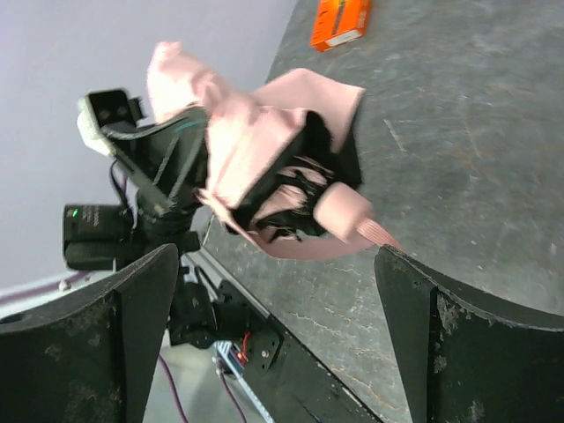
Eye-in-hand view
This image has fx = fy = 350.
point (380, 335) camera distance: 403 millimeters.
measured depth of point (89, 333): 80 millimeters.
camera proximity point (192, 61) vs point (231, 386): Point (192, 61).
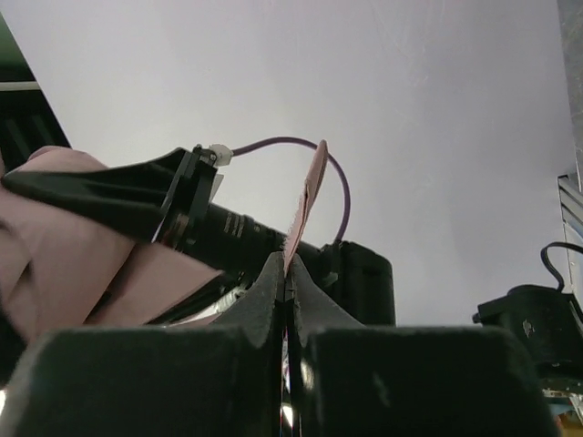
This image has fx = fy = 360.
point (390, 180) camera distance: 634 millimeters.
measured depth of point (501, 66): 519 millimeters.
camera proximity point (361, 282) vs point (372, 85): Point (361, 282).
